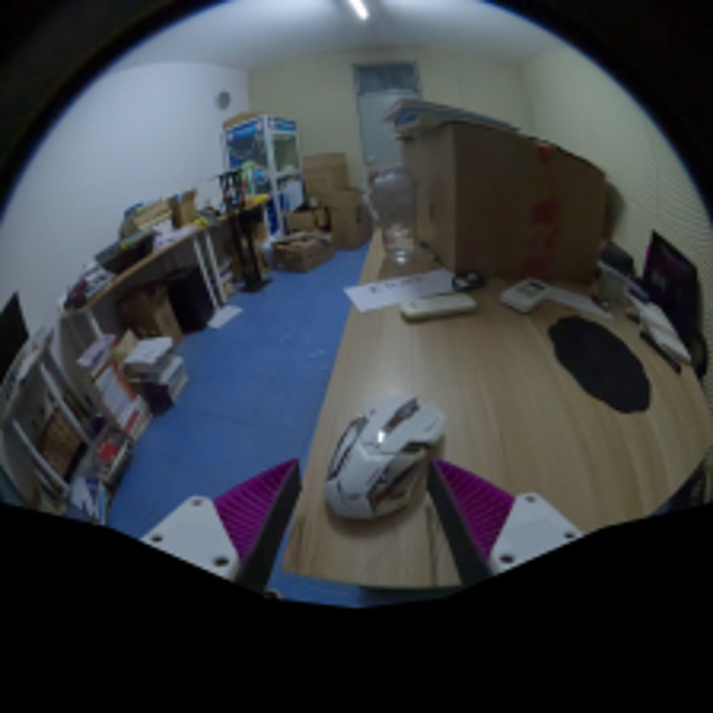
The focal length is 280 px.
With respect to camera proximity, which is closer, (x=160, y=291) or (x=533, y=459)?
(x=533, y=459)

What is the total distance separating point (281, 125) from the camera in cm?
243.8

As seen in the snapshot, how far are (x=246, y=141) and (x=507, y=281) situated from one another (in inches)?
135.26

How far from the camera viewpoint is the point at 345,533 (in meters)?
0.179

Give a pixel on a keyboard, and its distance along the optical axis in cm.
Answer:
(431, 297), 45.0 cm

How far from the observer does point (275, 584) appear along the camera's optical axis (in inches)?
26.12

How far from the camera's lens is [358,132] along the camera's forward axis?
8.978ft

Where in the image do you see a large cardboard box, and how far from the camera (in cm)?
[494,192], 39.2 cm

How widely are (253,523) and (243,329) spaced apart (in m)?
1.990

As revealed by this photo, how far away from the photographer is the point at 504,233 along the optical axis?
0.441m

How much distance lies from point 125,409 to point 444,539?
1.583 m

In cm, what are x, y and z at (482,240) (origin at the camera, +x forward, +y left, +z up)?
(45.6, -23.6, 21.8)

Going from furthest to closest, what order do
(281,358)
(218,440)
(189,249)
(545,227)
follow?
1. (189,249)
2. (281,358)
3. (218,440)
4. (545,227)

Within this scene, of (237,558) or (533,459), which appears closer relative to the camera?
(237,558)

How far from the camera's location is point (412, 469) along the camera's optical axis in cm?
19.4

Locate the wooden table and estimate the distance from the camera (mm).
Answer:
(510,415), 247 mm

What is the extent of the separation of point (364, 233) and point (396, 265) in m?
2.964

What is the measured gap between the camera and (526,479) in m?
0.190

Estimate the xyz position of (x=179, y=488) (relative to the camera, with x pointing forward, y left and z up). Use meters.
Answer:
(0.914, 0.767, -0.574)

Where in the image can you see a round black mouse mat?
(600,358)

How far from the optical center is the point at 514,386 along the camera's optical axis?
0.276 metres
